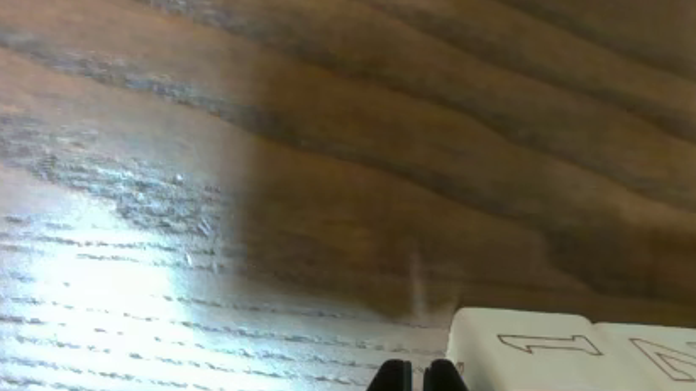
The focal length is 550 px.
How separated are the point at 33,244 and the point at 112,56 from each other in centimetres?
3.5

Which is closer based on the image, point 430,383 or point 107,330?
point 430,383

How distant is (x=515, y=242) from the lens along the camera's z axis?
10.6 cm

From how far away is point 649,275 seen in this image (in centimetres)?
11.0

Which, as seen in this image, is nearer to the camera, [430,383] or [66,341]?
[430,383]

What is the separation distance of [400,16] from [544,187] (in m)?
0.04

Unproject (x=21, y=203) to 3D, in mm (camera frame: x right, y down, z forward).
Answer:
(-54, 1, 99)

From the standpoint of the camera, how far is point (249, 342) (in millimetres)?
108

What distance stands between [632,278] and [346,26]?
0.08 meters

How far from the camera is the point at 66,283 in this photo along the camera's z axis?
0.337ft

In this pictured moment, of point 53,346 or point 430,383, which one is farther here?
point 53,346

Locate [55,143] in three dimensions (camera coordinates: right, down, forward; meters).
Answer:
(-0.048, -0.009, 0.097)

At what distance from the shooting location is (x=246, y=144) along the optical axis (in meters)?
0.10

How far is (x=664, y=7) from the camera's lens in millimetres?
97

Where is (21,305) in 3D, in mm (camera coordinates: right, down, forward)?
(-57, 19, 103)

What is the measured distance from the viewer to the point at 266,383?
0.361ft

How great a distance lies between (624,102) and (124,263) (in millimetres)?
97

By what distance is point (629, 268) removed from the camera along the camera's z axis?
0.359 feet

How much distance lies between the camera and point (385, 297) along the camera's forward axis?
10.7 centimetres

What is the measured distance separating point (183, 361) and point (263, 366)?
15mm

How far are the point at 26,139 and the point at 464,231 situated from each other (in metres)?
0.08
